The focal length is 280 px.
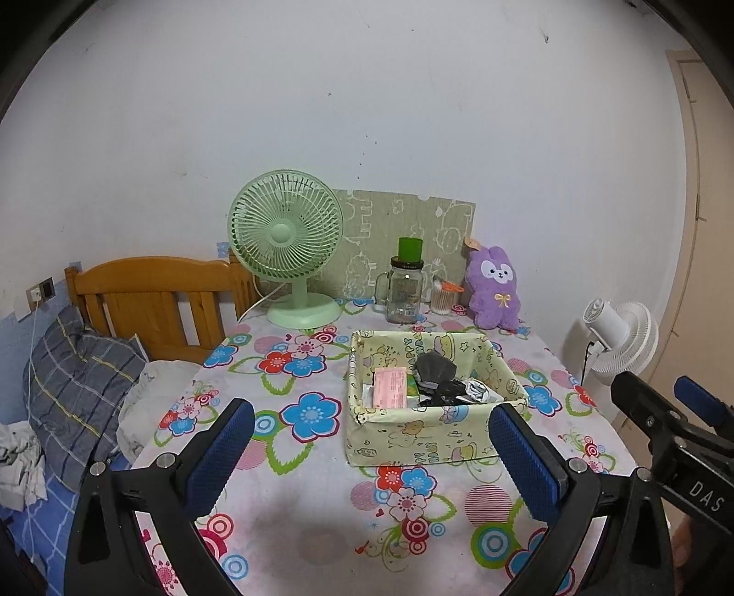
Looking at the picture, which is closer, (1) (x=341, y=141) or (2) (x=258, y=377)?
(2) (x=258, y=377)

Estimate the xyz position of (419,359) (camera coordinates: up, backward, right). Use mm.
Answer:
(-53, -374, 67)

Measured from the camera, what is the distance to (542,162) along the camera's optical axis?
1.922 feet

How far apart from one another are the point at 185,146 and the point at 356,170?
497mm

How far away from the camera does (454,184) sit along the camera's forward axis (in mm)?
630

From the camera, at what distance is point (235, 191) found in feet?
2.04

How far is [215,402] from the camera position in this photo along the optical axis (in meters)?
0.36

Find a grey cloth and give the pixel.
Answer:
[434,364]

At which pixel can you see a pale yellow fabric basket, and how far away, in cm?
[413,431], 26.1 cm

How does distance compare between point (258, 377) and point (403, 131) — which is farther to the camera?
point (403, 131)

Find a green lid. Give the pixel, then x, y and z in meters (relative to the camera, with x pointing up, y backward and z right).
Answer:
[410, 250], at (0.147, -0.574, 0.085)

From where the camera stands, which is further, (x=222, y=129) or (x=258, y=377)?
(x=222, y=129)

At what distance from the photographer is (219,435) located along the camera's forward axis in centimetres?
7.9

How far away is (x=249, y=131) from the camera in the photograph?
0.55 meters

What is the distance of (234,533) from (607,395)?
153.1cm

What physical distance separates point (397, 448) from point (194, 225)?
29.82 inches

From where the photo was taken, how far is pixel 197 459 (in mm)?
65

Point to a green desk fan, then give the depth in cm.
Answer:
(287,242), 46.4 cm

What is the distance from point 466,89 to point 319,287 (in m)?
0.67

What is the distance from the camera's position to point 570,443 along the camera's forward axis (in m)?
0.31

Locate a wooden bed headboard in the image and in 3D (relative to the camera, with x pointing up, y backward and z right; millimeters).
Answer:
[152, 298], at (70, -708, -700)

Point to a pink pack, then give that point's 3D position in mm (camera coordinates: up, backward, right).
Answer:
(389, 388), at (-79, -324, 23)

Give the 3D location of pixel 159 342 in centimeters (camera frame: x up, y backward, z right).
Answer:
(-7.7, -77.7, -72.6)
